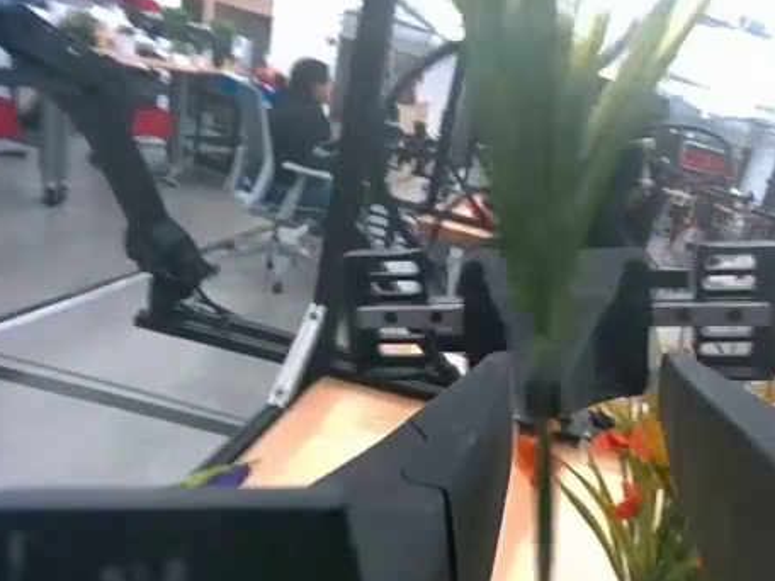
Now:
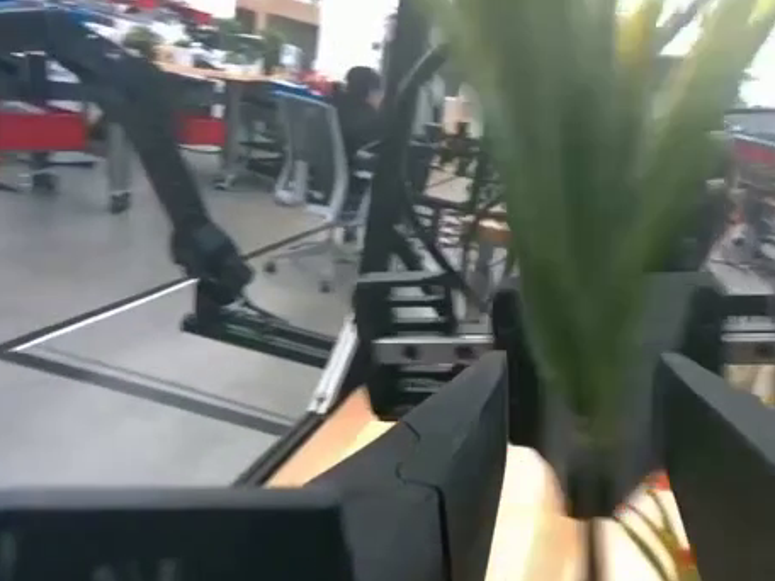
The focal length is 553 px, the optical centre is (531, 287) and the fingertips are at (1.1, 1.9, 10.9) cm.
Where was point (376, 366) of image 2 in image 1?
[357, 331]
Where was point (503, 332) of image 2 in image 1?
[473, 299]
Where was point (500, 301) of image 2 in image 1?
[472, 272]
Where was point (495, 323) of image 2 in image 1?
[463, 294]
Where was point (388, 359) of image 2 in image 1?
[370, 324]
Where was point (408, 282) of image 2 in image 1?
[388, 257]
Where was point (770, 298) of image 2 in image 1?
[690, 273]
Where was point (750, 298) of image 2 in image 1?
[674, 273]
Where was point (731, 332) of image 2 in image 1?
[659, 300]
